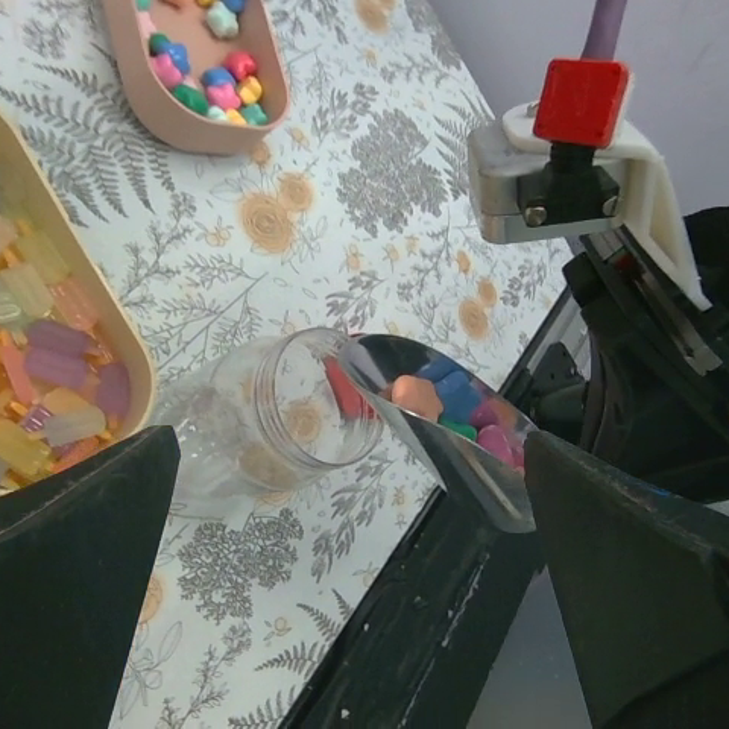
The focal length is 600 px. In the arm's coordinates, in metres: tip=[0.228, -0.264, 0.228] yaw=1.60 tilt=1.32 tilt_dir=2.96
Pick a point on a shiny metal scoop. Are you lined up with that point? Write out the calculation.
Shiny metal scoop: pixel (476, 479)
Where the gripper would land if lowered vertically: (84, 518)
Error right in the image ≈ 0.078 m
Error up in the image ≈ 0.004 m
Image right, in the arm's axes = (cos(yaw), sin(yaw)) = (cos(1.60), sin(1.60)) = (-0.029, 1.000)
Image up, in the arm's axes = (-sin(yaw), cos(yaw)) = (-1.000, -0.029)
Move = error right × image right + error up × image up = 0.078 × (-0.029, 1.000) + 0.004 × (-1.000, -0.029) = (-0.006, 0.078) m
Goal = tip + move = (0.228, -0.264) + (-0.006, 0.078) = (0.222, -0.186) m
Distance to move = √((-0.006)² + 0.078²) = 0.078 m
Lined up (within 0.02 m)? 0.078 ≥ 0.02, so no
